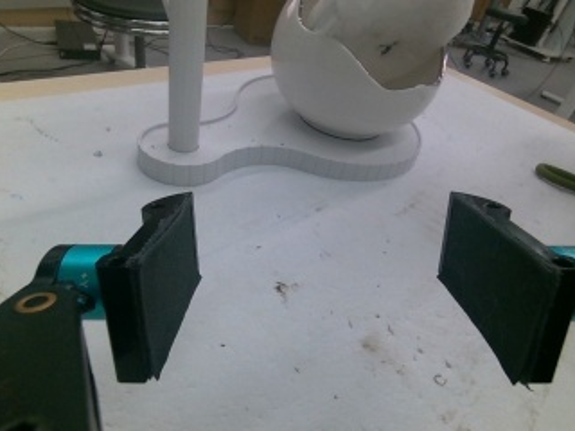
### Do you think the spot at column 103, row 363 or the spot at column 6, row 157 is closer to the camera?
the spot at column 103, row 363

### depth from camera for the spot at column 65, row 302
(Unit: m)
0.066 m

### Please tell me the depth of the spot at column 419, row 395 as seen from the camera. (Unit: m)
0.171 m

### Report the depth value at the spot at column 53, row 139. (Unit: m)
0.264 m

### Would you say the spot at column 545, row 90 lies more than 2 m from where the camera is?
yes

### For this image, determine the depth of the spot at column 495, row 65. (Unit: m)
3.417 m

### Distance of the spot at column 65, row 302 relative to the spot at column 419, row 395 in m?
0.156 m

